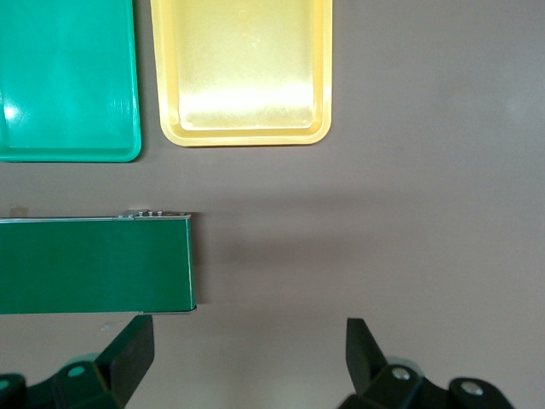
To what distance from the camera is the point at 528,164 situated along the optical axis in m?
0.558

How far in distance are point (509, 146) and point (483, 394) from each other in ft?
1.938

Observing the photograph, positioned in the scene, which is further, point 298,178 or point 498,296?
point 498,296

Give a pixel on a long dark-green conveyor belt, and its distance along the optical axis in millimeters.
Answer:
(94, 265), 503 millimeters

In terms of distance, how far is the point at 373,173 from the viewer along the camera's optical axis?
1.821 ft

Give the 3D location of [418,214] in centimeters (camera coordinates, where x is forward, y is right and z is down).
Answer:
(57.0, 24.9, 1.5)

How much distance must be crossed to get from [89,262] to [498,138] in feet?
2.268

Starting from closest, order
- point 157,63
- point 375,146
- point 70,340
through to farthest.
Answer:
point 157,63 < point 375,146 < point 70,340

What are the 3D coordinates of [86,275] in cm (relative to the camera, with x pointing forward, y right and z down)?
(50.6, -29.1, 10.8)

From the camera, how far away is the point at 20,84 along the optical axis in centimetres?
51.6

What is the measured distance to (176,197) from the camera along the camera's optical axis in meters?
0.555

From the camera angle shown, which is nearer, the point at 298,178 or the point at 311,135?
the point at 311,135

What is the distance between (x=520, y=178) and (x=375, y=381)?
613 millimetres

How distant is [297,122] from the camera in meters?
0.537

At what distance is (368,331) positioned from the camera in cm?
13.0

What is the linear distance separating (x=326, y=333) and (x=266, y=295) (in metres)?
0.136

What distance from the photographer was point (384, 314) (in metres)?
0.603

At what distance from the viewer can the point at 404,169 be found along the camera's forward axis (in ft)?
1.822
